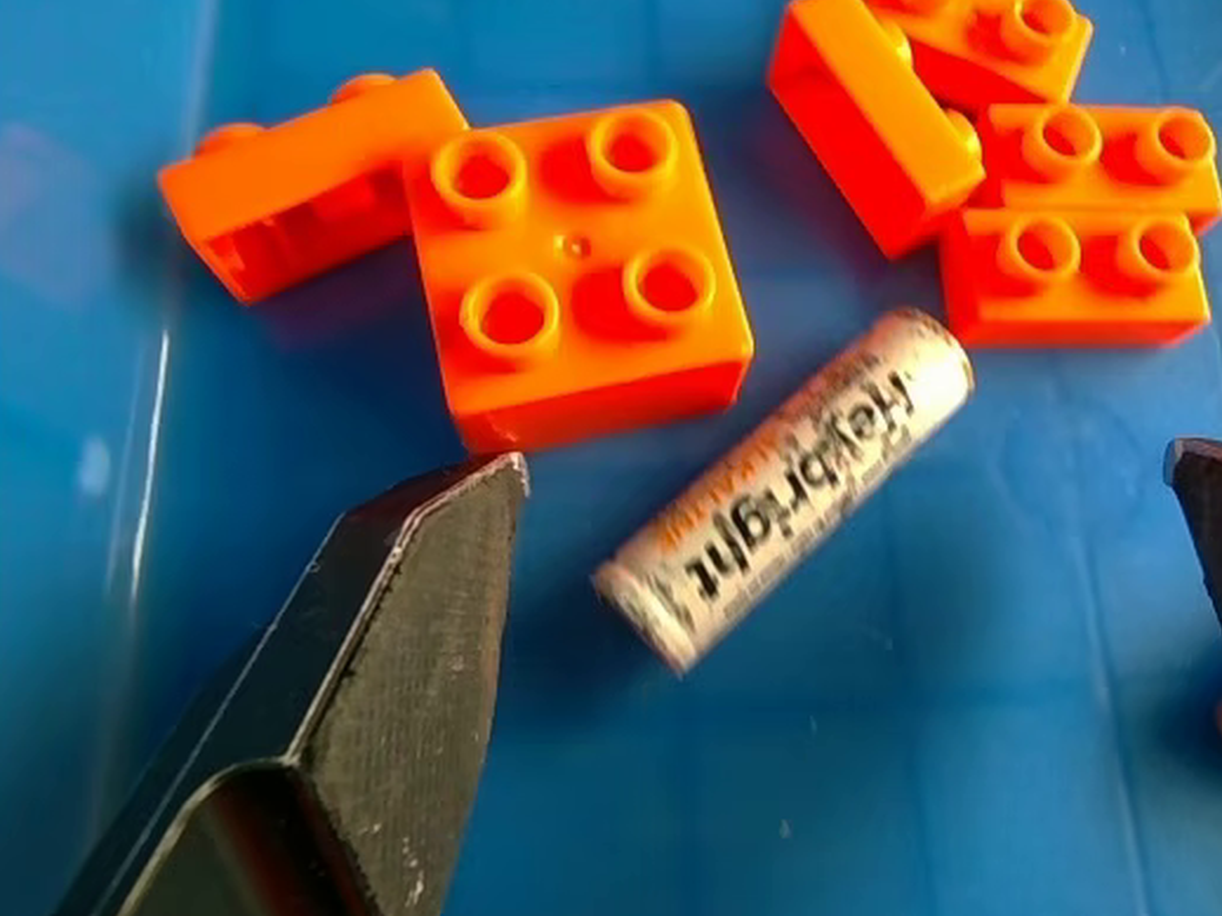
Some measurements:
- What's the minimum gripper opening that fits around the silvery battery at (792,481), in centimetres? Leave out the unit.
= 1.3
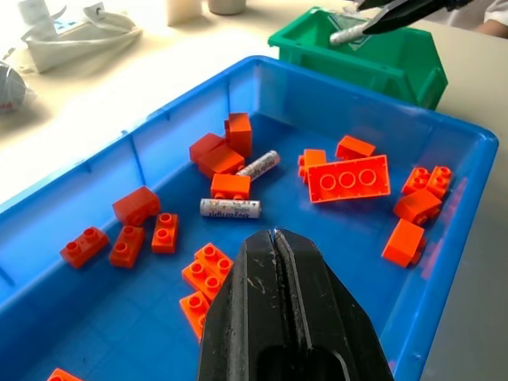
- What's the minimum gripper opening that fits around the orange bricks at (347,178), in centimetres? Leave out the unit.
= 3.1
